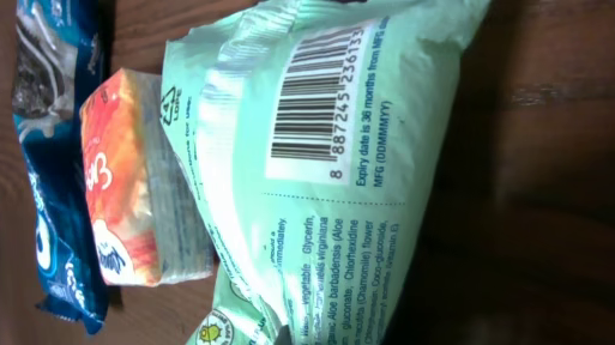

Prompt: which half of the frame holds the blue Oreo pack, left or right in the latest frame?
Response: left

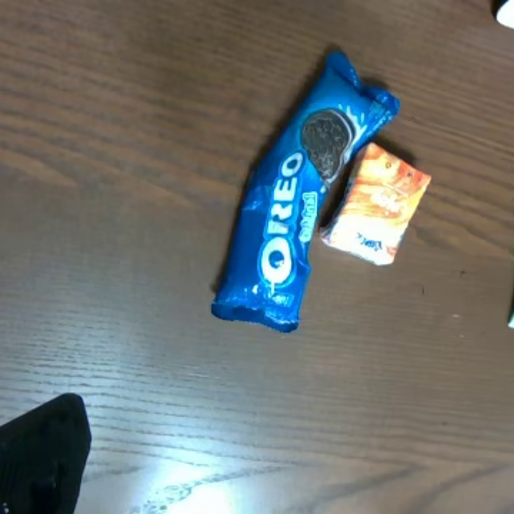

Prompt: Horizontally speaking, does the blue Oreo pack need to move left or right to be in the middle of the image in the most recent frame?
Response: left

